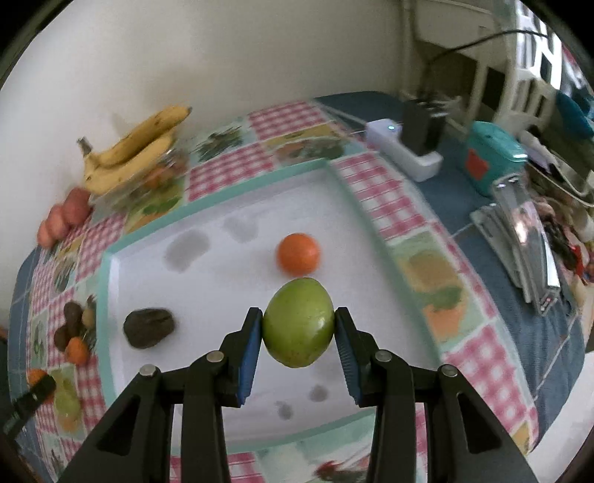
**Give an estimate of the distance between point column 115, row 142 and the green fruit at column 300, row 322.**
49.6 centimeters

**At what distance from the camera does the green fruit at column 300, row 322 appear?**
9.9 centimeters

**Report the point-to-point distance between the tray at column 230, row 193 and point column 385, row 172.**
17.9 centimeters

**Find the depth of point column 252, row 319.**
10.3 centimeters

